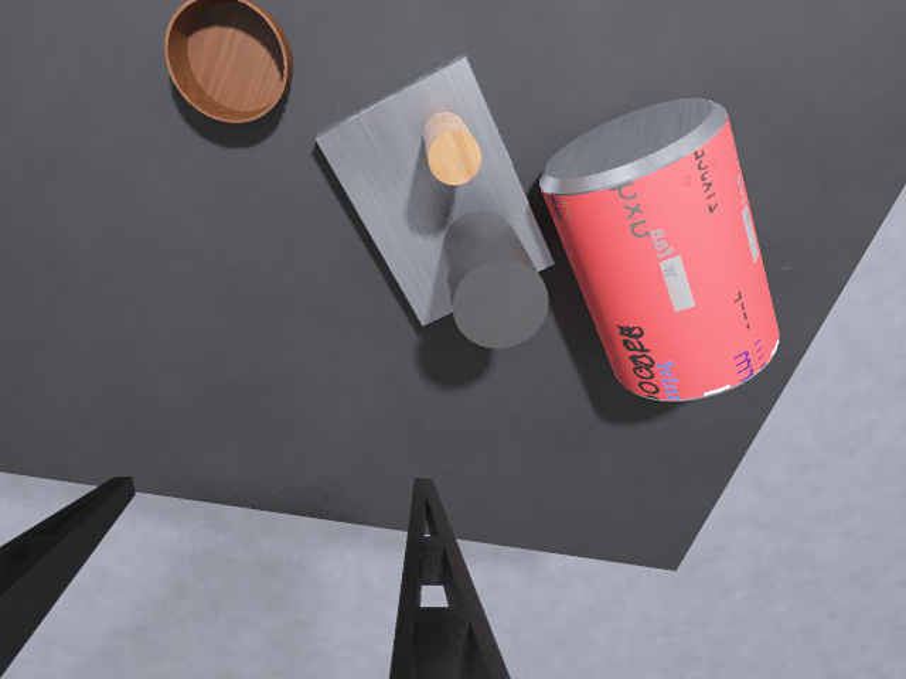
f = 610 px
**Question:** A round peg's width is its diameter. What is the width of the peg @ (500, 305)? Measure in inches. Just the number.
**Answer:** 1.4

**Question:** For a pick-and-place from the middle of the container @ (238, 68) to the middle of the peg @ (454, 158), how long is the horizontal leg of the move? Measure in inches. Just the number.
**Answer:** 3.4

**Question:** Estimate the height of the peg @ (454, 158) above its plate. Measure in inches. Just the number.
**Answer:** 2.0

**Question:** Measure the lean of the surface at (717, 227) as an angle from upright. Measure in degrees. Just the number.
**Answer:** 69

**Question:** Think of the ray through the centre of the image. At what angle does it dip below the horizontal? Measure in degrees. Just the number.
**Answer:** 63

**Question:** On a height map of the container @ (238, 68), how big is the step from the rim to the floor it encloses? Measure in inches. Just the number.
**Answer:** 0.8

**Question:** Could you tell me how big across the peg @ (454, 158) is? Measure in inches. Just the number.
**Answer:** 0.7

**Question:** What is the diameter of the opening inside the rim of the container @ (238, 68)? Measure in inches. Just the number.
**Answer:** 1.7

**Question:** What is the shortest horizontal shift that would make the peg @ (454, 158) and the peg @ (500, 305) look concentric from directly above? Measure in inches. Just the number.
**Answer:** 2.0

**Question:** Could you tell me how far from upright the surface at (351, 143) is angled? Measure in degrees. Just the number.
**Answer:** 90

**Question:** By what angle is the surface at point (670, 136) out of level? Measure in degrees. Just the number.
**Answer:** 89

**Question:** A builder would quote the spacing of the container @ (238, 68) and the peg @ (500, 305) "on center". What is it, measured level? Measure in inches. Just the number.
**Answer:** 4.9

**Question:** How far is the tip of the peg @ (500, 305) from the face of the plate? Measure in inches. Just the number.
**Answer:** 2.6

